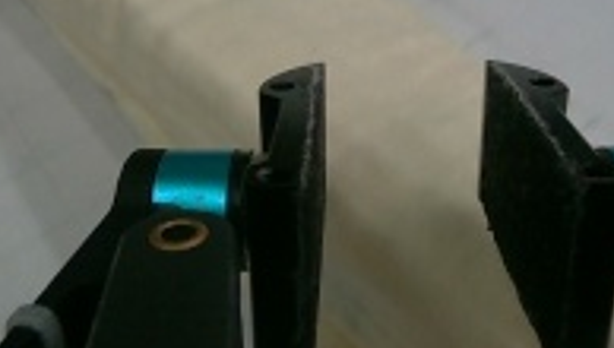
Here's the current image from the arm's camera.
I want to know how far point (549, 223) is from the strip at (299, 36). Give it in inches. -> 4.7
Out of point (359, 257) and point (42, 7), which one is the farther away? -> point (42, 7)
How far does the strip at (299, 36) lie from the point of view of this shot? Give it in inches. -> 7.4
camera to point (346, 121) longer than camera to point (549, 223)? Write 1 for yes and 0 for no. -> 1
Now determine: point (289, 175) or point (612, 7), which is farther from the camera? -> point (612, 7)
